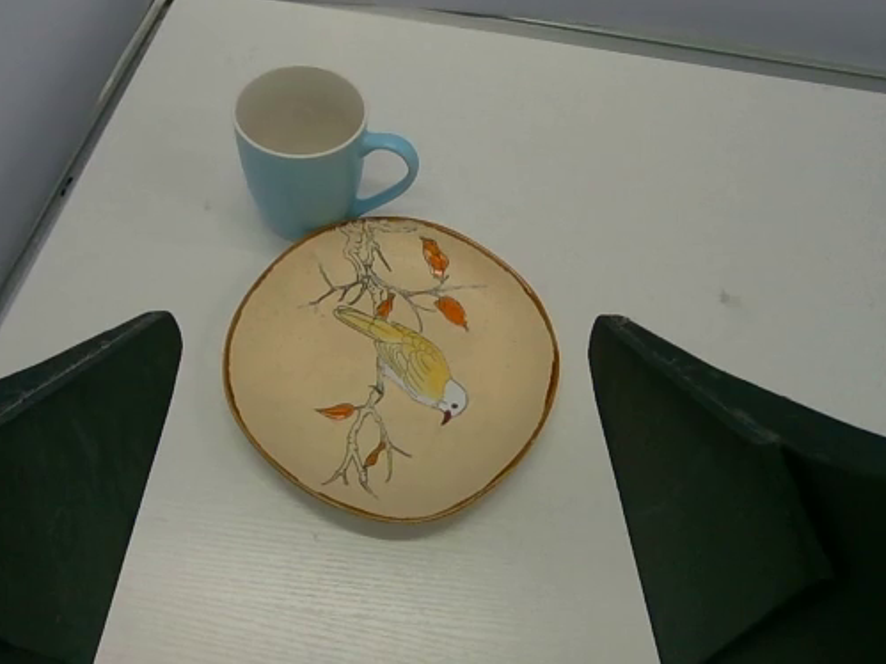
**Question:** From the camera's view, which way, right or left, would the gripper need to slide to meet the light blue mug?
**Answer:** Left

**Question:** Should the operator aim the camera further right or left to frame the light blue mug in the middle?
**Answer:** Left

